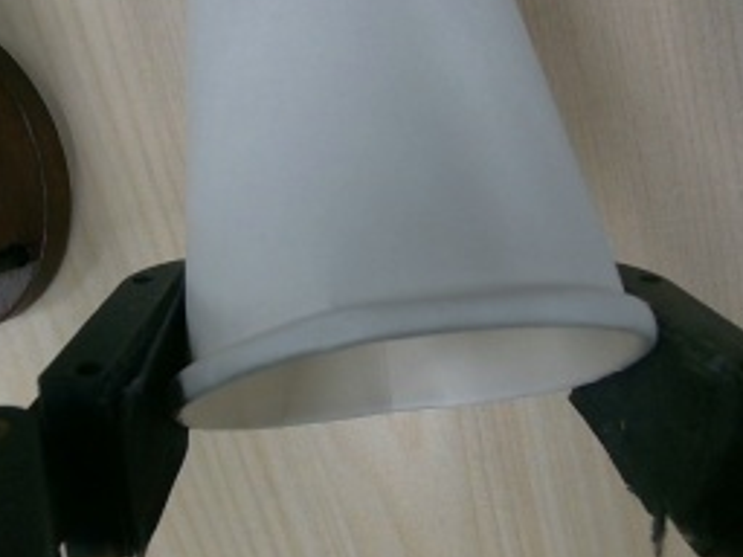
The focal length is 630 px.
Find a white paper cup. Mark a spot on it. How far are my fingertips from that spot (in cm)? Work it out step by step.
Where the fingertips would meet: at (390, 297), depth ≈ 11.4 cm
White paper cup: at (401, 279), depth ≈ 5.5 cm
Ahead = object depth - fingertip depth = 5.5 - 11.4 = -5.9 cm
Right of the fingertips ≈ -0.4 cm
Down from the fingertips ≈ -0.5 cm
Total distance = sqrt(ahead^2 + right^2 + down^2) = sqrt((-5.9)^2 + (-0.4)^2 + (-0.5)^2) = 5.9 cm
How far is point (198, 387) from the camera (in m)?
0.07
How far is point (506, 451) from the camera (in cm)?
17.8
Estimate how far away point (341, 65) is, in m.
0.07
